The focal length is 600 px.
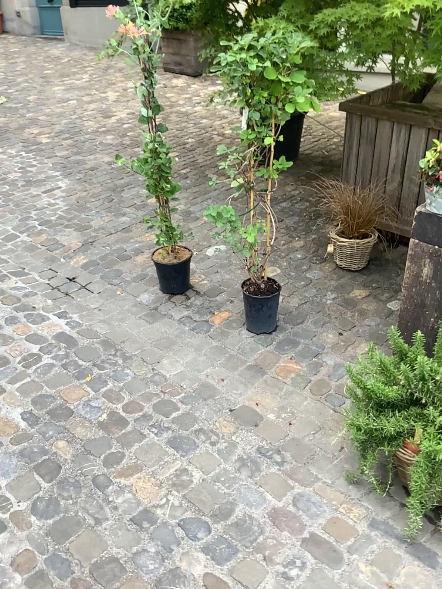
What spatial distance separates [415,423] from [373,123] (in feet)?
6.62

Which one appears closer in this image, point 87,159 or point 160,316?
point 160,316

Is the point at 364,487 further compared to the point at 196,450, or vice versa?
the point at 196,450

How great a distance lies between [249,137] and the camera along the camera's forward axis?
2310 mm

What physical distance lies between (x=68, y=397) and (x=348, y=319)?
1.31m

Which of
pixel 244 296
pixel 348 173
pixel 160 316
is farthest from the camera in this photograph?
pixel 348 173

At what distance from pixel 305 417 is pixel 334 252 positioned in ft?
3.82

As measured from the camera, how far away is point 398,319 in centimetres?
223

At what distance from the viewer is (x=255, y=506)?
6.13 feet

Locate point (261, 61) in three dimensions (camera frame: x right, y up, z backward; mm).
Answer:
(153, 886, -2225)

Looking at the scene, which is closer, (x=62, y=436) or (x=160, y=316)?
(x=62, y=436)

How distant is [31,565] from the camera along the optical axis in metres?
1.70

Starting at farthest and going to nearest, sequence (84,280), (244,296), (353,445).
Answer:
(84,280)
(244,296)
(353,445)

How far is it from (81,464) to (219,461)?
1.51 feet

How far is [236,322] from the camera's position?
2826mm

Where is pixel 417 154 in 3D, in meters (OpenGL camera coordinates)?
(1.05, 0.75, -3.12)

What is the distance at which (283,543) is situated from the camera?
1.75 meters

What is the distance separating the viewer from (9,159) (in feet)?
16.1

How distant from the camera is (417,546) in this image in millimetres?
1761

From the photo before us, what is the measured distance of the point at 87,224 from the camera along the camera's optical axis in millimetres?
3847

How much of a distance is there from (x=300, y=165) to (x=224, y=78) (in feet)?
8.52

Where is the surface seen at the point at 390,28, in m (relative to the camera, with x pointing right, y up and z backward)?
(0.73, 1.15, -2.52)

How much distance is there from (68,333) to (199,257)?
0.96m
